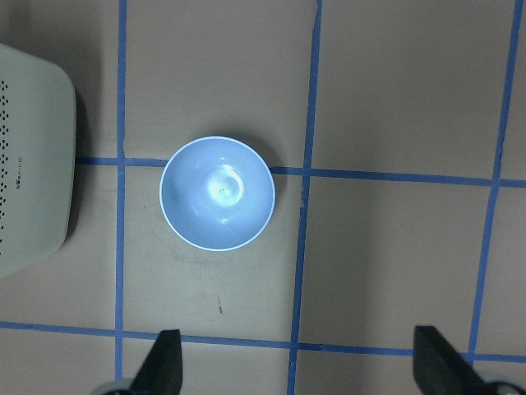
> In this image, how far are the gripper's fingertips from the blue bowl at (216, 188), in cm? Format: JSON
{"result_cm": 34.9}
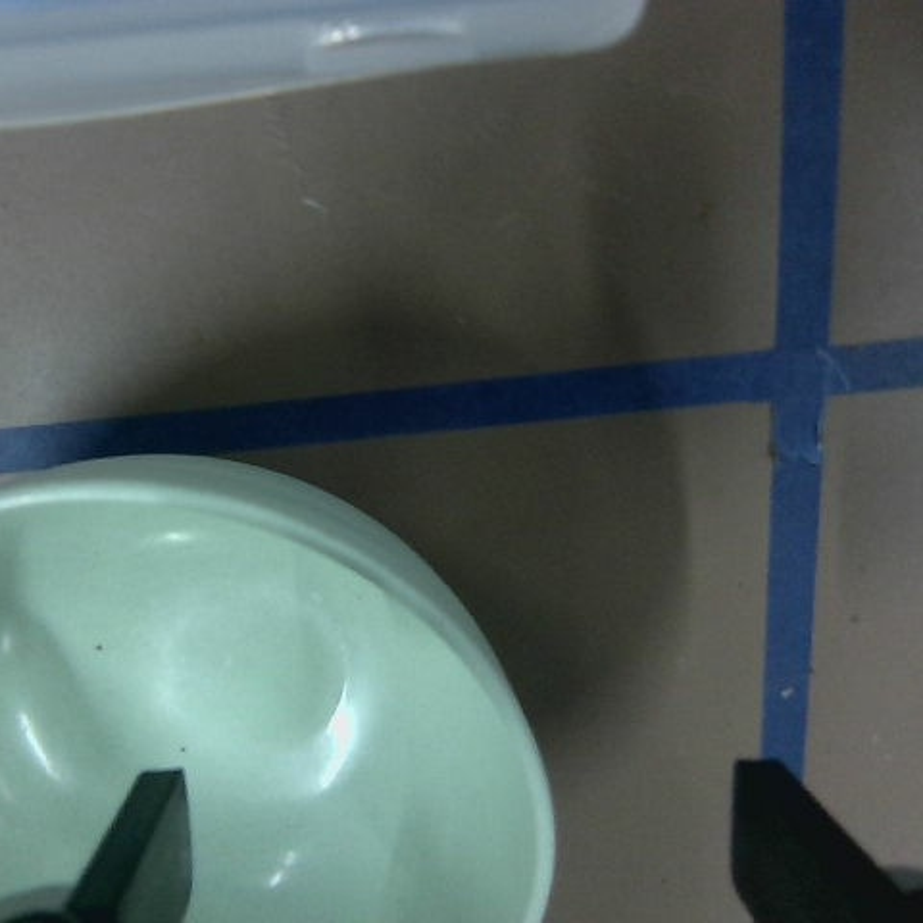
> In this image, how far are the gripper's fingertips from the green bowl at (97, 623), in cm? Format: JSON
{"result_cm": 8.6}
